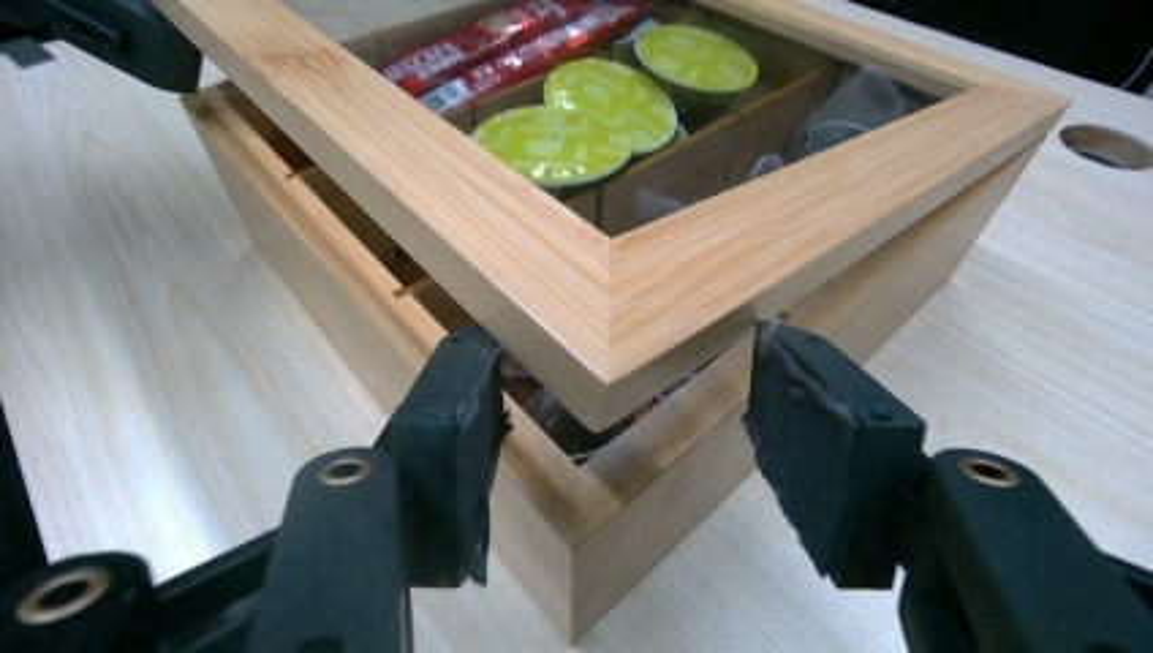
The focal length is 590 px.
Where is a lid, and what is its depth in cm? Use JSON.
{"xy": [686, 55], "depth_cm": 24.6}
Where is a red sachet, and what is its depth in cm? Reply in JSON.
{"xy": [507, 28], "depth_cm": 26.5}
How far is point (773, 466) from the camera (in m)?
0.088
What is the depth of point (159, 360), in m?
0.232
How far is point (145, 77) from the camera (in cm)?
18.7
